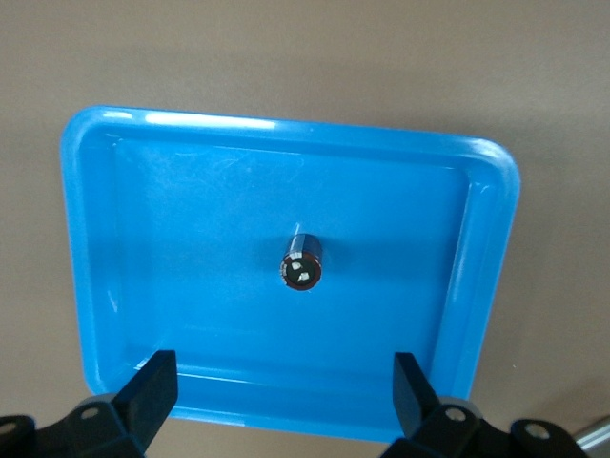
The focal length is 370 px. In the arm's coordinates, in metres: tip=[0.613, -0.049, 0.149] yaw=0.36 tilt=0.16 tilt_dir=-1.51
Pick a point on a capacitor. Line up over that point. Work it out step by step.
Capacitor: pixel (302, 264)
Going straight down, the gripper lands at: (300, 284)
Offset right in the image ~ 0.002 m
Offset up in the image ~ 0.015 m
Image right, in the arm's axes = (cos(yaw), sin(yaw)) = (cos(0.36), sin(0.36)) = (0.936, 0.352)
Image up, in the arm's axes = (-sin(yaw), cos(yaw)) = (-0.352, 0.936)
Move = offset right * image right + offset up * image up = 0.002 * (0.936, 0.352) + 0.015 * (-0.352, 0.936) = (-0.003, 0.015) m
Target = tip + move = (0.613, -0.049) + (-0.003, 0.015) = (0.610, -0.034) m
Distance to move = sqrt((-0.003)**2 + 0.015**2) = 0.015 m
Lined up before the move (within 0.02 m)? 0.015 < 0.02, so yes
